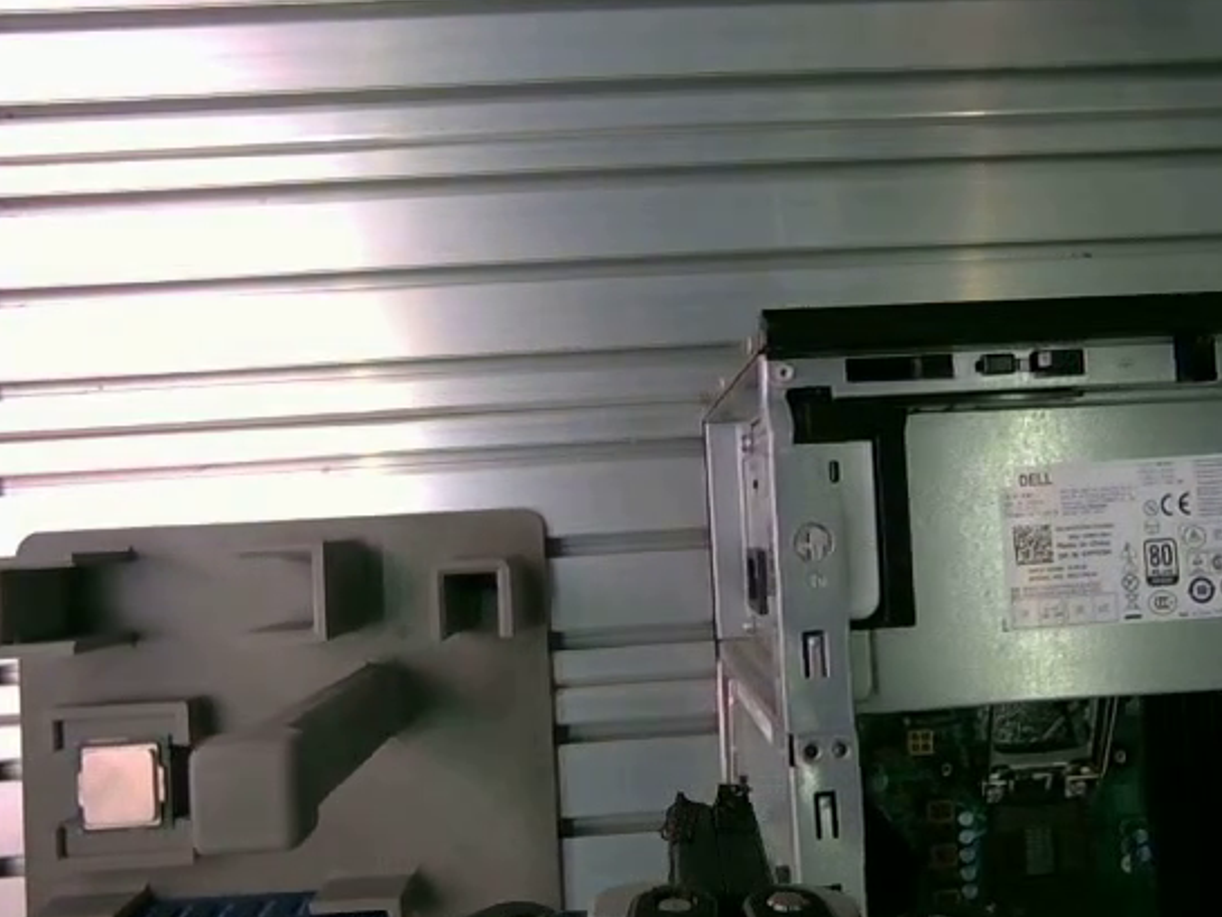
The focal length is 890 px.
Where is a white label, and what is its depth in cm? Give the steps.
Position in the image: (1171, 536)
Edges: (1142, 460), (1151, 621)
Apparent size = sqrt((1151 - 1142)^2 + (621 - 460)^2) = 161 px
Real size: about 4.2 cm
Depth = focal length * real size / apparent size = 890 * 4.2 / 161 = 23.2 cm
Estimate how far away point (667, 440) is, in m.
0.39
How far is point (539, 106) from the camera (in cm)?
38.8
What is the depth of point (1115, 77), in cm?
39.9
